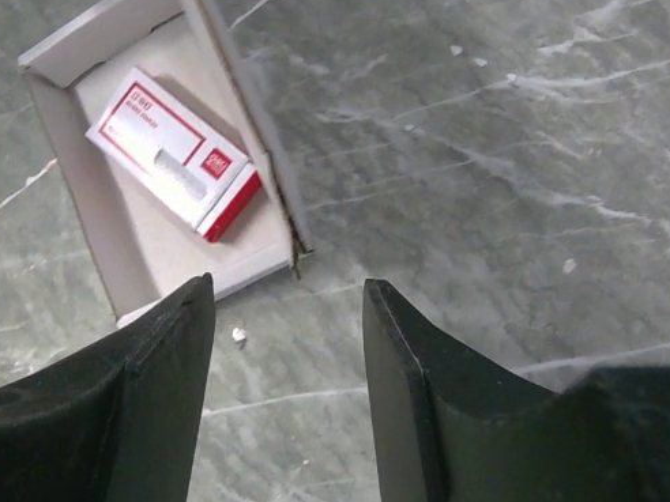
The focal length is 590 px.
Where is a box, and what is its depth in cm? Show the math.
Position in the image: (166, 146)
Endpoints: (147, 188), (203, 120)
Apparent span = sqrt((203 - 147)**2 + (188 - 120)**2) = 88 px
Real span ~ 3.6 cm
Distance = focal length * real span / apparent span = 590 * 3.6 / 88 = 24.1 cm
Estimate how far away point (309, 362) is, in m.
0.236
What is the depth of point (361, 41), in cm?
24.4
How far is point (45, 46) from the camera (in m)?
0.251
